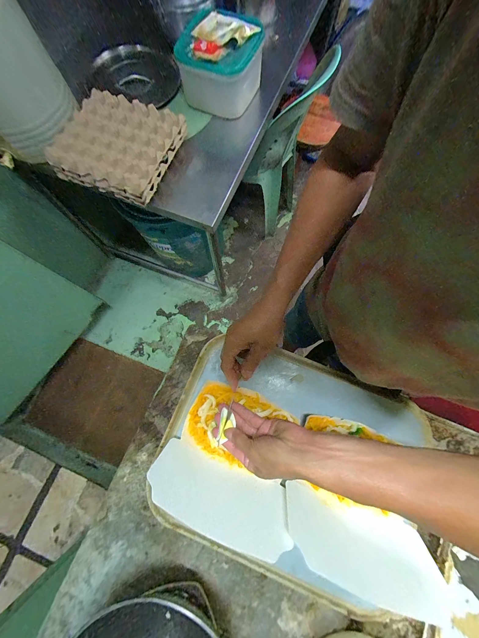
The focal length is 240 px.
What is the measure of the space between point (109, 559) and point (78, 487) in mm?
816

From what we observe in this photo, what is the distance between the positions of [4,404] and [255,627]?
47.20 inches

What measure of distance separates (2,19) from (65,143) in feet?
0.725

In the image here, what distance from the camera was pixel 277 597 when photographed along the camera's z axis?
385 millimetres

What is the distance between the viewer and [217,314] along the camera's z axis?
1332 mm

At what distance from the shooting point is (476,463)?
23.0 centimetres

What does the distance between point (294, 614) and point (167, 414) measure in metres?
0.369

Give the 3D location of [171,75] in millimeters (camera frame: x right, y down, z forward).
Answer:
(-269, -962, 945)

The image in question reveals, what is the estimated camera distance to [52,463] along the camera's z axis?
1.033m

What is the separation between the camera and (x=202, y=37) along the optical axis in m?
0.619

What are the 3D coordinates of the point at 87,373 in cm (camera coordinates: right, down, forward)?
(-77.4, 27.8, 122.1)

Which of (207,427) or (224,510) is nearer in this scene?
(224,510)

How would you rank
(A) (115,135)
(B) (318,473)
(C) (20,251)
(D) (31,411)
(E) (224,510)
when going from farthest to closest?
(D) (31,411), (C) (20,251), (A) (115,135), (E) (224,510), (B) (318,473)

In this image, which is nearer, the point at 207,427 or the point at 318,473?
the point at 318,473

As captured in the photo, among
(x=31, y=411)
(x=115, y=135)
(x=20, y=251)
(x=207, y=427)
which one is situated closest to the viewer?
(x=207, y=427)

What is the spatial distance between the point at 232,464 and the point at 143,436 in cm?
17.7

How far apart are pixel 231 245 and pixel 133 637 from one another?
137.7cm

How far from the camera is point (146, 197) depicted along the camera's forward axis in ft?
2.102

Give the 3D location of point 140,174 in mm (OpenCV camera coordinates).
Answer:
(-257, -378, 625)

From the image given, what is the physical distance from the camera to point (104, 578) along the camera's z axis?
0.385 meters

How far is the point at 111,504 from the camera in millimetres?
415

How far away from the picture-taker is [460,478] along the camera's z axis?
0.220 m

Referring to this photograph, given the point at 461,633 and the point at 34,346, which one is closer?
the point at 461,633
